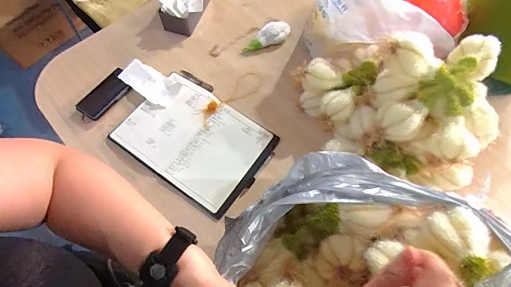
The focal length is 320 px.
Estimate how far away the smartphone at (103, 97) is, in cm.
85.0
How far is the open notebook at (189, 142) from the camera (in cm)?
79.6
